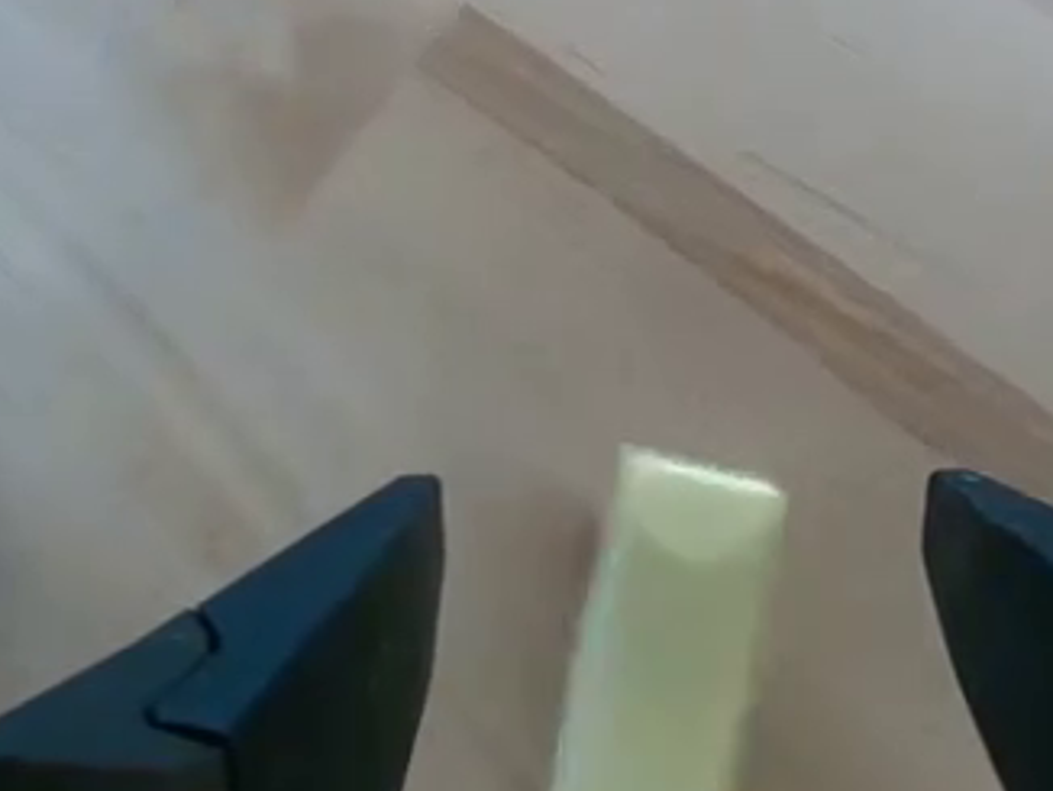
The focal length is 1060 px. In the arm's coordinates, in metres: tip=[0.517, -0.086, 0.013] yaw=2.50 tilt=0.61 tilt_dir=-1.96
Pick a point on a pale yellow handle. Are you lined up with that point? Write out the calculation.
Pale yellow handle: at (663, 647)
Spot straight below the gripper: (715, 534)
Offset right in the image ≈ -0.006 m
Offset up in the image ≈ -0.012 m
Image right, in the arm's axes = (cos(yaw), sin(yaw)) = (cos(2.50), sin(2.50)) = (-0.801, 0.598)
Image up, in the arm's axes = (-sin(yaw), cos(yaw)) = (-0.598, -0.801)
Move = offset right · image right + offset up · image up = -0.006 · (-0.801, 0.598) + (-0.012) · (-0.598, -0.801) = (0.012, 0.006) m
New position = tip + move = (0.517, -0.086) + (0.012, 0.006) = (0.529, -0.080) m
Length of the move = √(0.012² + 0.006²) = 0.013 m
Lined up (within 0.02 m)? 0.013 < 0.02, so yes
